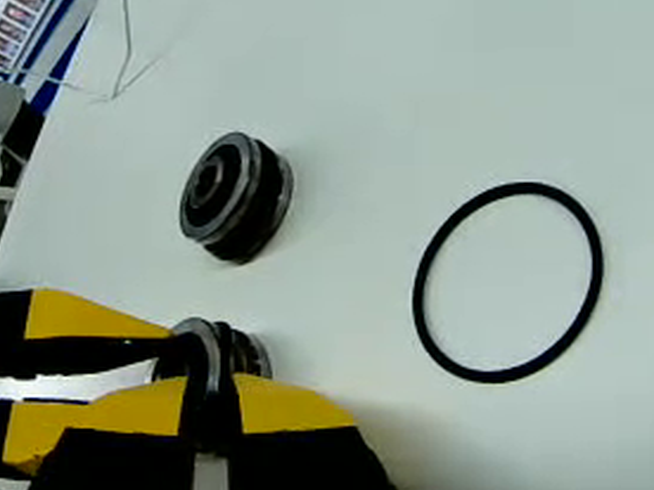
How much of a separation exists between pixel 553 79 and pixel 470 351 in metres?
0.065

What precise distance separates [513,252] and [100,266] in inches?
9.44

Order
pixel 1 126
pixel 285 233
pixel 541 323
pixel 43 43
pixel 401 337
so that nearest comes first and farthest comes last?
1. pixel 541 323
2. pixel 401 337
3. pixel 285 233
4. pixel 1 126
5. pixel 43 43

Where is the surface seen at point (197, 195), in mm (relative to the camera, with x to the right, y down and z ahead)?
(-45, -17, 171)

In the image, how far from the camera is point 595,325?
0.281ft

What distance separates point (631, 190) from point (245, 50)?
0.658 feet

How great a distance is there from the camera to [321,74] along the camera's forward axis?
0.180 metres

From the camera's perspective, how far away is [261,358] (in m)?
0.144

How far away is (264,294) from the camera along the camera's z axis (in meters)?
0.160

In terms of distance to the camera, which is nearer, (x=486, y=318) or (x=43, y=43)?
(x=486, y=318)

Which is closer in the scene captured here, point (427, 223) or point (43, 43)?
point (427, 223)

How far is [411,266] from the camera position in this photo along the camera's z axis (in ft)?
0.405

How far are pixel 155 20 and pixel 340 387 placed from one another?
399 mm

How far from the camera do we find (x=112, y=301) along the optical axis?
241 mm

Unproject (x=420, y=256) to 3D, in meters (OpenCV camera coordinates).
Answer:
(0.023, 0.003, 0.122)

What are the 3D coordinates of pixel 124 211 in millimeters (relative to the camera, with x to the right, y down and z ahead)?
(-118, -17, 277)

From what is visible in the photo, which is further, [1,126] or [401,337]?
[1,126]

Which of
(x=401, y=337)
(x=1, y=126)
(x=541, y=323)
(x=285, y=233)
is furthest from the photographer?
(x=1, y=126)

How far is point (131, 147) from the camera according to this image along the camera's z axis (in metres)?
0.310

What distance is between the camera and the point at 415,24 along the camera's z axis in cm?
15.0

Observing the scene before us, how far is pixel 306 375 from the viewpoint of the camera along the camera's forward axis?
5.27 inches

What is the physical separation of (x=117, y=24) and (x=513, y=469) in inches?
24.34
